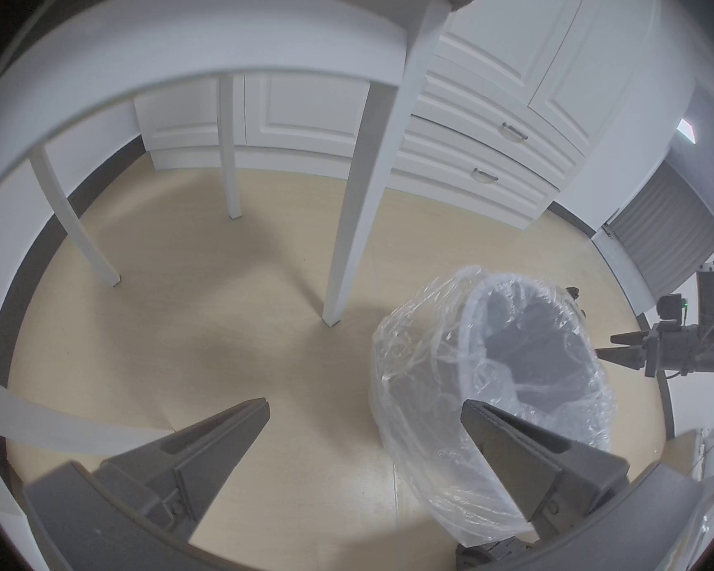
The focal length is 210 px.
In this picture, how far from the camera is point <268, 342>? Round it.
0.33 m
Check which of point <294, 355> and point <536, 265> is farther from the camera.
Point <536, 265>
From the camera, how far is point <303, 405>? Round it.
0.29 m
I'm wondering how far point <181, 212> is from point <308, 361>. Round it.
0.53 m
Tell me which of point <181, 212> and point <333, 436> sits nearer to the lens.
Point <333, 436>
How far off is point <308, 361> from whoever took this picture? Round it.
0.33 m
